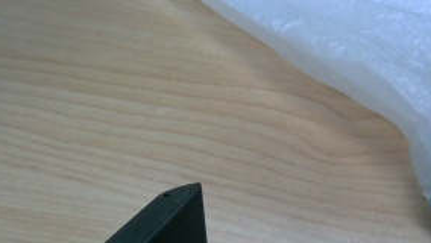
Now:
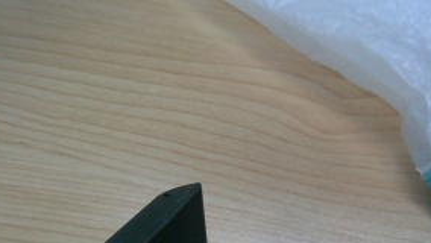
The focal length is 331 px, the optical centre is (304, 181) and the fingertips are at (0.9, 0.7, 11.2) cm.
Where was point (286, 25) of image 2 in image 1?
[291, 48]
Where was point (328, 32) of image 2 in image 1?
[333, 56]
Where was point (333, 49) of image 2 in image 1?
[339, 72]
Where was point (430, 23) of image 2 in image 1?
out of view
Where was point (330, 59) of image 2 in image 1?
[336, 82]
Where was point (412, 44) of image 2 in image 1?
[417, 67]
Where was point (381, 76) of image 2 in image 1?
[387, 100]
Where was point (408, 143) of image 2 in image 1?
[415, 167]
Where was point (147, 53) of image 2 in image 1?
[155, 75]
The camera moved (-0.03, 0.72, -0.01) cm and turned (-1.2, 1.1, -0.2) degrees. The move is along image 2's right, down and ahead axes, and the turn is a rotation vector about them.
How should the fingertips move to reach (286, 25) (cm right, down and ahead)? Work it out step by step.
Match in image 1: (291, 48)
Lens distortion: small
Without the rotation = (291, 48) rotated by (1.2, -1.1, 0.2) degrees = (285, 40)
Shift in y = 40 - 25 = 15 px
Pixels from centre = 40 - 181 = -141 px
Depth = (focal length × move down - pixels from centre × move ahead) / shift = (331 × 0.72 - (-141) × (-0.01)) / 15 = (238.32 - 1.41) / 15 = 236.91 / 15 = 15.8 cm
Right of the camera = (x - centre x) × depth / focal length = (286 - 304) × 15.8 / 331 = -0.9 cm
Down from the camera = (y - centre y) × depth / focal length = (25 - 181) × 15.8 / 331 = -7.4 cm
Offset = (right, down, depth) - fingertips = (-0.9, -7.4, 15.8) - (0.9, 0.7, 11.2) = (-1.8, -8.1, 4.6) cm
Is that point where the fingertips would close? no
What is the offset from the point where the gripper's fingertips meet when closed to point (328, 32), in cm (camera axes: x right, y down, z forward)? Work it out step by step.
Match in image 1: (333, 56)
Lens distortion: small
Without the rotation = (333, 56) rotated by (1.2, -1.1, 0.2) degrees = (327, 48)
Shift in y = 48 - 32 = 16 px
Pixels from centre = 48 - 181 = -133 px
Depth = (focal length × move down - pixels from centre × move ahead) / shift = (331 × 0.72 - (-133) × (-0.01)) / 16 = (238.32 - 1.33) / 16 = 236.99 / 16 = 14.8 cm
Right of the camera = (x - centre x) × depth / focal length = (328 - 304) × 14.8 / 331 = 1.1 cm
Down from the camera = (y - centre y) × depth / focal length = (32 - 181) × 14.8 / 331 = -6.7 cm
Offset = (right, down, depth) - fingertips = (1.1, -6.7, 14.8) - (0.9, 0.7, 11.2) = (0.2, -7.4, 3.6) cm
Is that point where the fingertips would close? no
